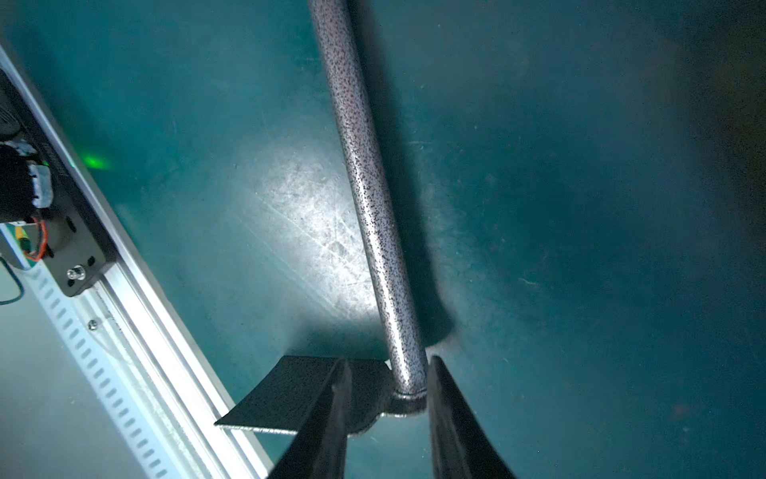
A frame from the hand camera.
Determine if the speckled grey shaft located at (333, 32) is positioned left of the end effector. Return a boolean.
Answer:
true
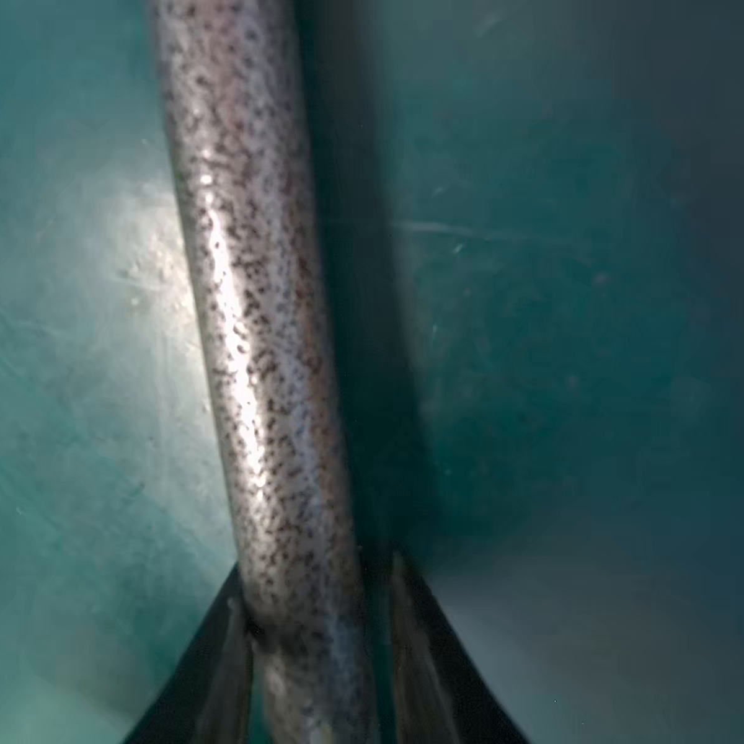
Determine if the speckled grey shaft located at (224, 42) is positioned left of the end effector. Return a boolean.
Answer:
true
